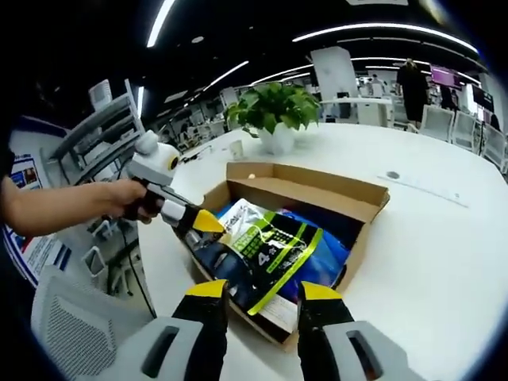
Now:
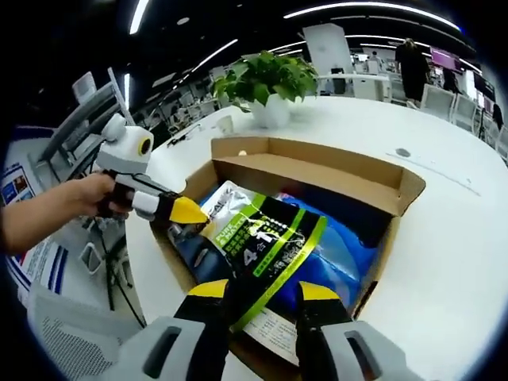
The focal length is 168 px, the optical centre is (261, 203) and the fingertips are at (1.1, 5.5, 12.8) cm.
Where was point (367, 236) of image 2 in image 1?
[348, 242]
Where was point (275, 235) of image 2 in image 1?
[283, 242]
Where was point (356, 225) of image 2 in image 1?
[338, 232]
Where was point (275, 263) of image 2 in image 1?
[283, 263]
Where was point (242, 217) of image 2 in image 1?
[256, 228]
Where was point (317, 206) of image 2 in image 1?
[312, 220]
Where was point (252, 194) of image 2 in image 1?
[264, 211]
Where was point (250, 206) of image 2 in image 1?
[262, 220]
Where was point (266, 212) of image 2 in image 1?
[276, 225]
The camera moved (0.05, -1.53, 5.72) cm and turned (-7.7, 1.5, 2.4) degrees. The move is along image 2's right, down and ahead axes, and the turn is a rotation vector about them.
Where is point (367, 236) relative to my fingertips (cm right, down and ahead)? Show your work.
Match in image 1: (348, 242)
Lens distortion: too large to triangulate
Depth ~ 13.5 cm
Right of the camera ~ 10.1 cm
Down from the camera ~ 3.2 cm
Offset = (right, down, depth) - fingertips = (10.1, 3.2, 13.5) - (1.1, 5.5, 12.8) = (9.0, -2.3, 0.7) cm
Would the fingertips close on that exact spot? no
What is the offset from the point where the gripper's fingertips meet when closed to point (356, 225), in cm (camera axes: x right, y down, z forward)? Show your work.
Match in image 1: (338, 232)
Lens distortion: too large to triangulate
Depth ~ 14.1 cm
Right of the camera ~ 9.1 cm
Down from the camera ~ 2.0 cm
Offset = (right, down, depth) - fingertips = (9.1, 2.0, 14.1) - (1.1, 5.5, 12.8) = (8.0, -3.5, 1.3) cm
Would the fingertips close on that exact spot? no
